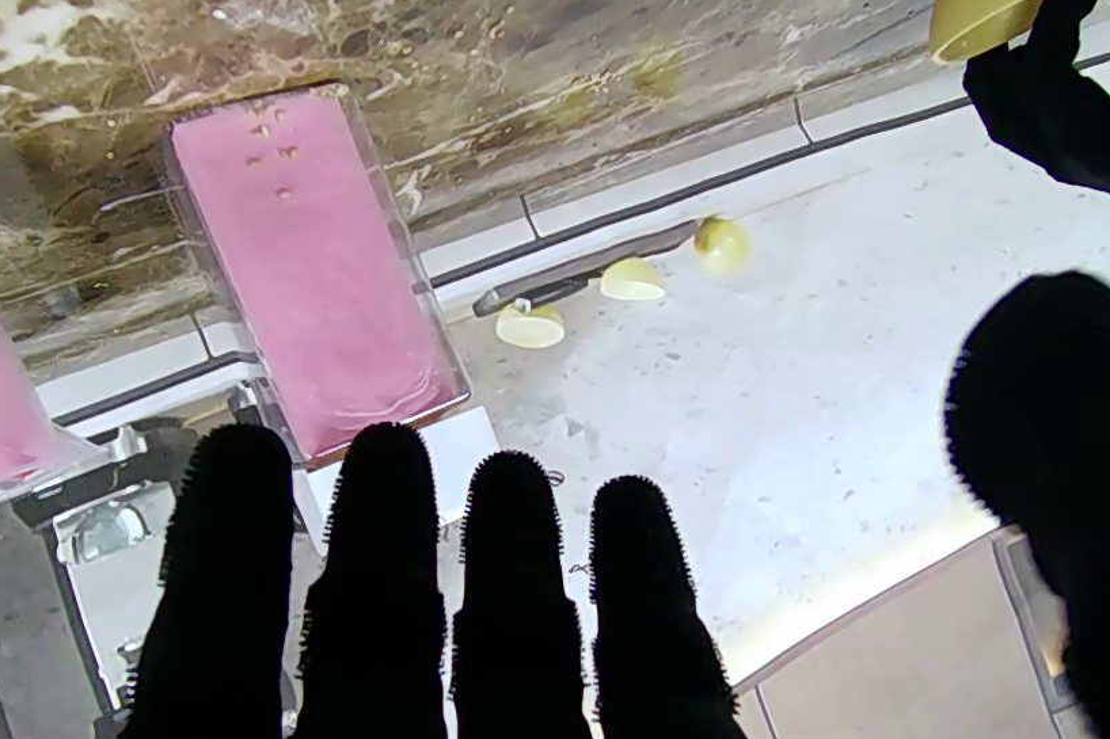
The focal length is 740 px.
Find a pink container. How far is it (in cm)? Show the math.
Position in the image: (318, 266)
Edges: (228, 301), (406, 229)
Size in the image = sqrt((406 - 228)**2 + (301 - 229)**2) = 192 px
Physical size ~ 5.6 cm
Distance = focal length * physical size / size in the image = 740 * 5.6 / 192 = 21.6 cm
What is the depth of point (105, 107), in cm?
18.6
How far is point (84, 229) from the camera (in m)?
0.252
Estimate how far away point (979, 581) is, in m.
0.553
